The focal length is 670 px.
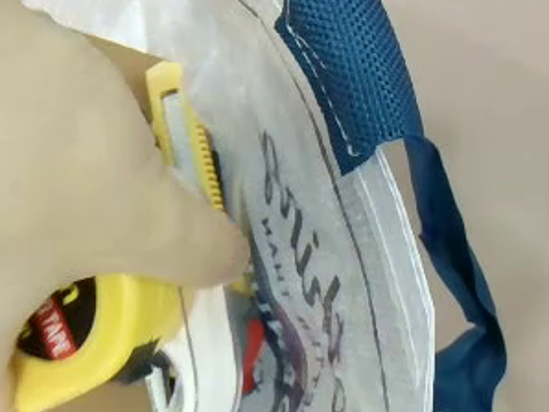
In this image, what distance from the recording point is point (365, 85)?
14.3 cm

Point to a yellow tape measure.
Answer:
(89,339)

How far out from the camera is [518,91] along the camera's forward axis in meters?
0.36

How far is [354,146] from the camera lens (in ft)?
0.48

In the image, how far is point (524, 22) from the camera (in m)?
0.37

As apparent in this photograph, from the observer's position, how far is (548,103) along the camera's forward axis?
35.8 centimetres

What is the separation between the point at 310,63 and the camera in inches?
5.74

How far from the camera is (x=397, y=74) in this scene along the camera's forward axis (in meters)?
0.15

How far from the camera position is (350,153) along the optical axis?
0.15 meters
